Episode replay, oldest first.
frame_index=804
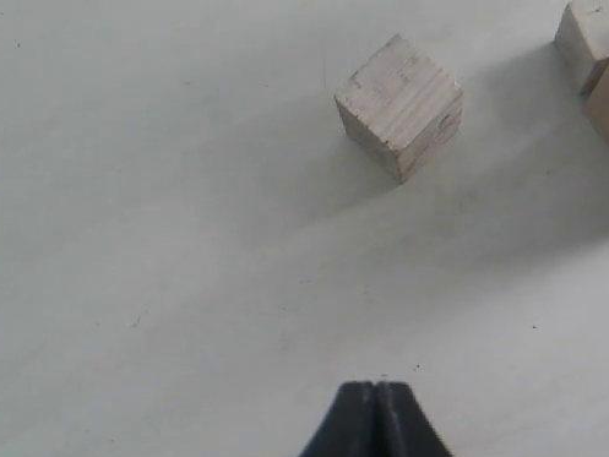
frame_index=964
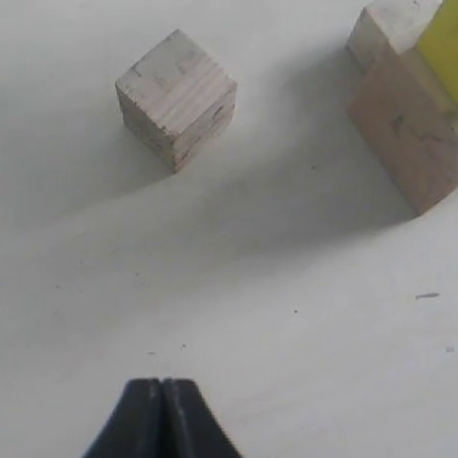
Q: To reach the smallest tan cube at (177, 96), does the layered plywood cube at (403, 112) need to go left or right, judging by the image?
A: left
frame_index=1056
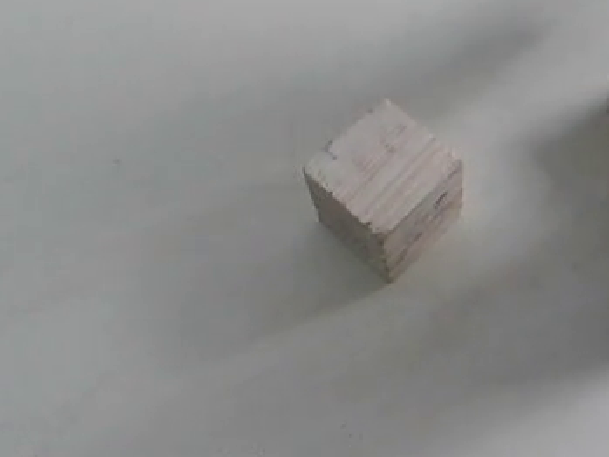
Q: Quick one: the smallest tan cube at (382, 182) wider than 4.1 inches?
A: no
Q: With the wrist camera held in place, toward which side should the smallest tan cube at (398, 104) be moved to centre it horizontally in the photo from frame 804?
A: left
